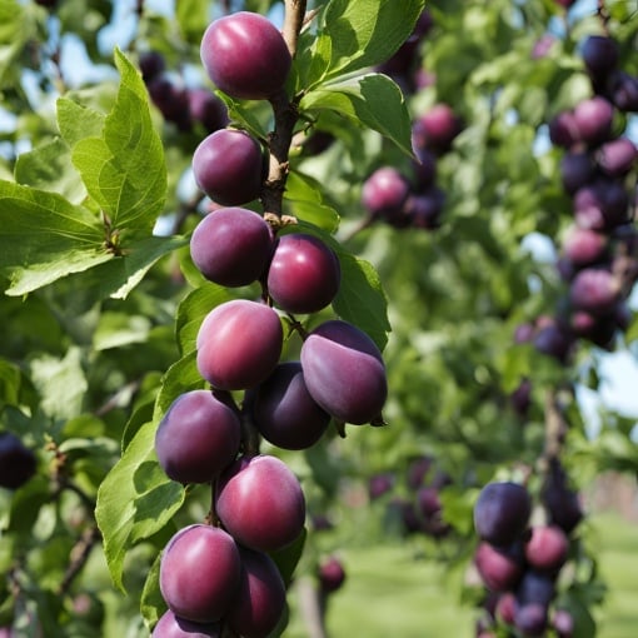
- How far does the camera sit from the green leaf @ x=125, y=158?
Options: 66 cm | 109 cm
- 66 cm
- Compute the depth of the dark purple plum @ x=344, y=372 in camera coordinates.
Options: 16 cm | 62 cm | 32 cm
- 62 cm
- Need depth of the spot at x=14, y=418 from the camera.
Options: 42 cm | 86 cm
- 86 cm
